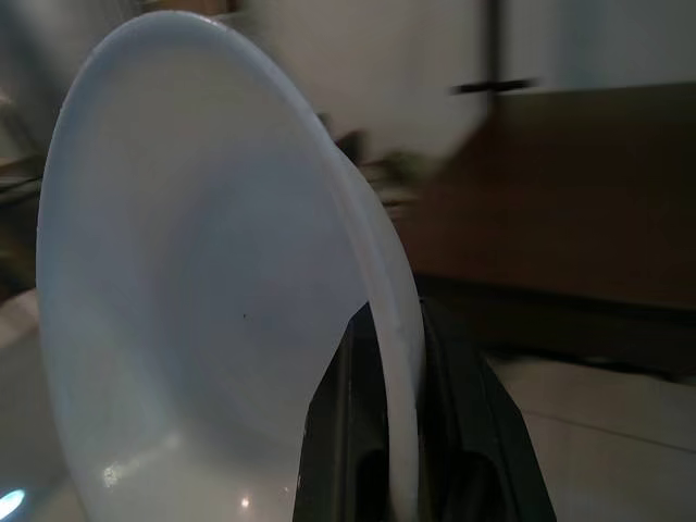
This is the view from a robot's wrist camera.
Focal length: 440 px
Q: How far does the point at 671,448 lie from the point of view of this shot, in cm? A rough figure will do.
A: About 86 centimetres.
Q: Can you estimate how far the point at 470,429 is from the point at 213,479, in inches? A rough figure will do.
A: About 5 inches.
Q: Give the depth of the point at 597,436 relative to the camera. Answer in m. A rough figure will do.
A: About 0.90 metres.
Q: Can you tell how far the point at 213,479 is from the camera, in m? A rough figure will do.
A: About 0.15 metres.
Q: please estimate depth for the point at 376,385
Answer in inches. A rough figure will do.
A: About 3 inches.
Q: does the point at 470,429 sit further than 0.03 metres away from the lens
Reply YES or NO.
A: YES.
